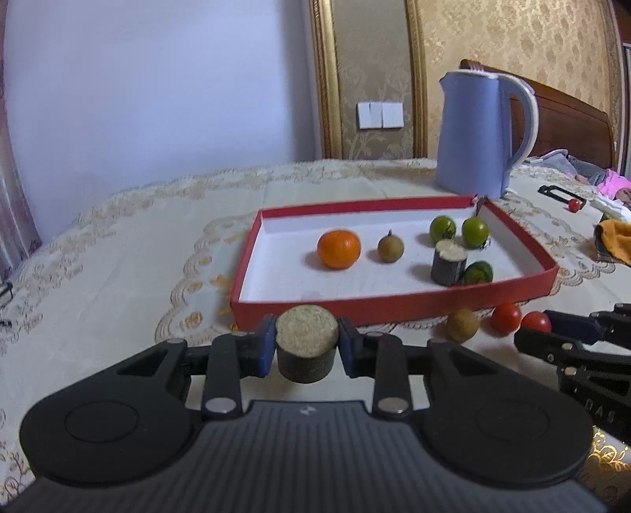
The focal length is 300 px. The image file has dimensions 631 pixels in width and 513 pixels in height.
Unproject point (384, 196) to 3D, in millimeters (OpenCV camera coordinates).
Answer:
(129, -88, 479)

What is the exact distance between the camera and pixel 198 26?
2.357ft

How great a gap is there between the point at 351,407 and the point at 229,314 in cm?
21.0

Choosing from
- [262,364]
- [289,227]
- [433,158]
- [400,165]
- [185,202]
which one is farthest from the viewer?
[433,158]

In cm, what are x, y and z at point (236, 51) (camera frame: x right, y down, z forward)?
(-23.6, -65.5, 79.3)

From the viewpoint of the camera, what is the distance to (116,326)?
244mm

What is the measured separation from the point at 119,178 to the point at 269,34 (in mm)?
724

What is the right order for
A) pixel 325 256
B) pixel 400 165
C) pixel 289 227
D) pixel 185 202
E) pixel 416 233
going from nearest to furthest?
1. pixel 325 256
2. pixel 416 233
3. pixel 289 227
4. pixel 185 202
5. pixel 400 165

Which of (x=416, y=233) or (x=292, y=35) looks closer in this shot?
(x=416, y=233)

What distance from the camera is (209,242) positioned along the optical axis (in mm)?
383

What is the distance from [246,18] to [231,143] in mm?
456

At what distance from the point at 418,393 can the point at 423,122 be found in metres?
1.028

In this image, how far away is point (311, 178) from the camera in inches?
23.34

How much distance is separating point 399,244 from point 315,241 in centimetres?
10.4

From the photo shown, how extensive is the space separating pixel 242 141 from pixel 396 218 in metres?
0.734

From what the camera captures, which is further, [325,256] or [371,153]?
[371,153]

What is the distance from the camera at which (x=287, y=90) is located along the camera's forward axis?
89.6 centimetres

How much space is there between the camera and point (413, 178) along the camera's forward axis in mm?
558

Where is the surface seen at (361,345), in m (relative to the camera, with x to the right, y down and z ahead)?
(0.020, 0.035, 0.103)

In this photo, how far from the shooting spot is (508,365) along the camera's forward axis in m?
0.172

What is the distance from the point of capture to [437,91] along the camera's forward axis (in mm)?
950

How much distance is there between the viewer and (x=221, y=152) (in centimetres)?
94.1

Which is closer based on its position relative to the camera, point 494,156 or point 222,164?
point 494,156
